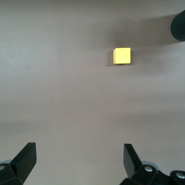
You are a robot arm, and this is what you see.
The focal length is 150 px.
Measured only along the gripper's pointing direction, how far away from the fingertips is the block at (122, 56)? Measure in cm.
33.7 centimetres.
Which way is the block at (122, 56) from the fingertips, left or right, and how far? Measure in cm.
11.4 centimetres to the right.
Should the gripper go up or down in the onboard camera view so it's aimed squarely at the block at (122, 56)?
Up.
